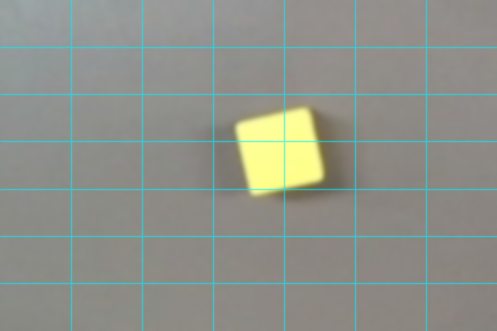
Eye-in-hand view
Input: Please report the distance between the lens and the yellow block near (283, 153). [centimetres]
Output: 54.0 cm
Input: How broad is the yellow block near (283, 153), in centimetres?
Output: 5.6 cm
